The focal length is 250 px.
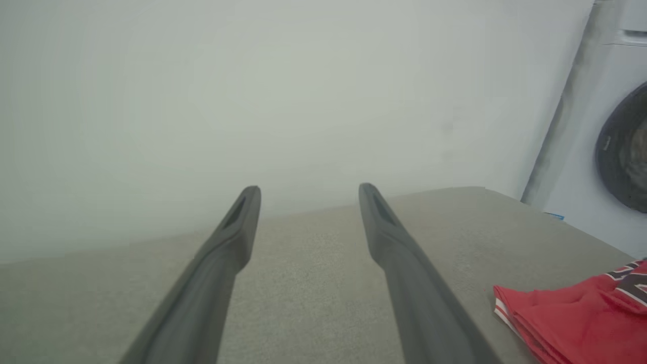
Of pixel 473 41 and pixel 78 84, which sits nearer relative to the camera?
pixel 78 84

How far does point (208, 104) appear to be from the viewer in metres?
0.49

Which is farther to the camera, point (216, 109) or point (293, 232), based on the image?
point (216, 109)

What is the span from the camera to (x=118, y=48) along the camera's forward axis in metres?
0.41

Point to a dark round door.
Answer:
(625, 151)

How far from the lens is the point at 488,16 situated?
66.4 centimetres

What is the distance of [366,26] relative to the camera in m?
0.56

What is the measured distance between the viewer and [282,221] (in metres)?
0.44

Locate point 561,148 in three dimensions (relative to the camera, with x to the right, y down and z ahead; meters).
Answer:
(0.863, -0.089, 0.862)

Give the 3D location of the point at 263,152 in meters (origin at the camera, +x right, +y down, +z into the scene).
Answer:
(-0.136, -0.046, 0.568)

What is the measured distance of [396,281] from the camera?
70mm

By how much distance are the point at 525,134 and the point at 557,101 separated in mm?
184

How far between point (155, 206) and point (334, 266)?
0.43 metres

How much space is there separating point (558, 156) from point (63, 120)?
4.607 ft

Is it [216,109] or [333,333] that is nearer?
[333,333]

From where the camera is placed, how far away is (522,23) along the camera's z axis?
716 mm

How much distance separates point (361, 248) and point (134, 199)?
471mm

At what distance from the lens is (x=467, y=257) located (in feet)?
1.15
